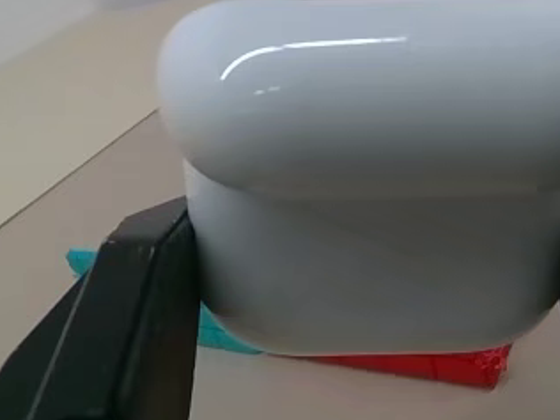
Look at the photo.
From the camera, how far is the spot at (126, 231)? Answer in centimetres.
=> Roughly 8.3 cm from the viewpoint.
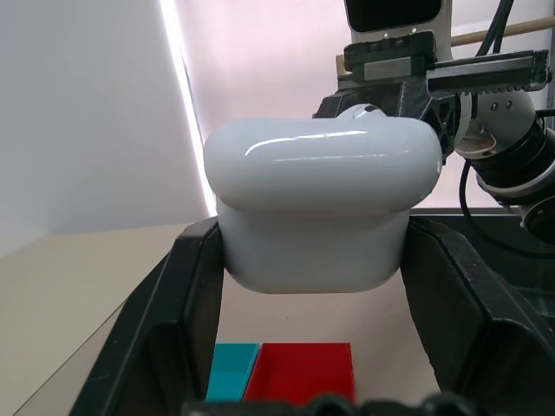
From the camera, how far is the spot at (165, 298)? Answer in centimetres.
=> Roughly 6.4 cm from the viewpoint.
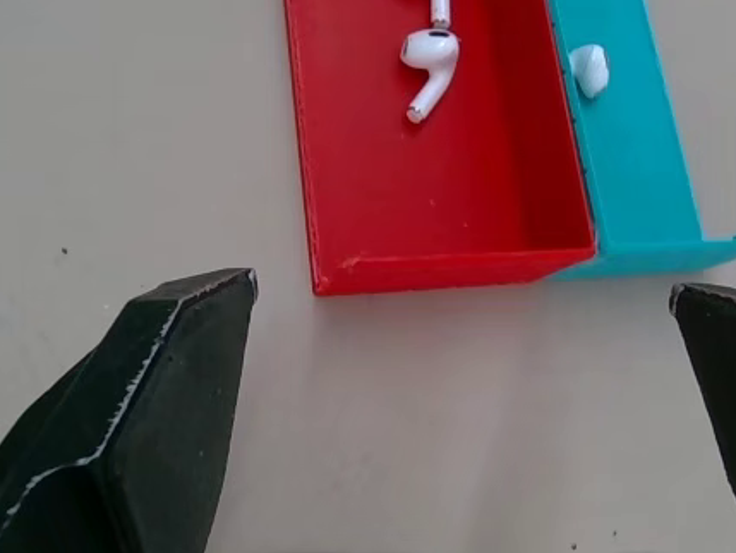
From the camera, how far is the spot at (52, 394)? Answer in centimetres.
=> Roughly 6.7 cm from the viewpoint.
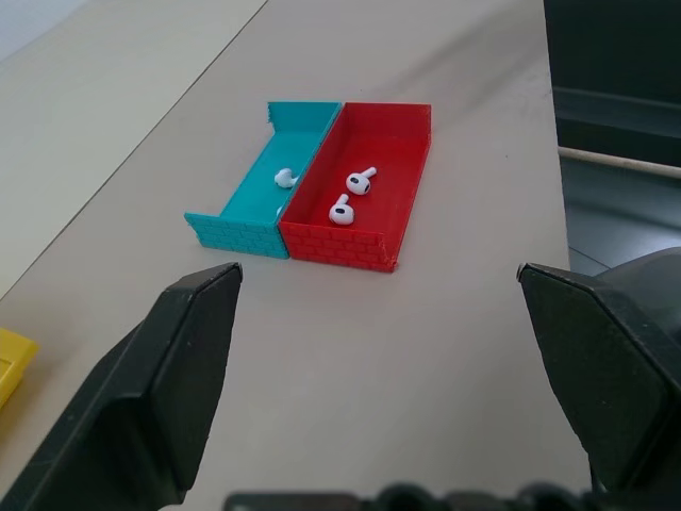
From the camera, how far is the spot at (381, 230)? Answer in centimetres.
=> Roughly 28.2 cm from the viewpoint.
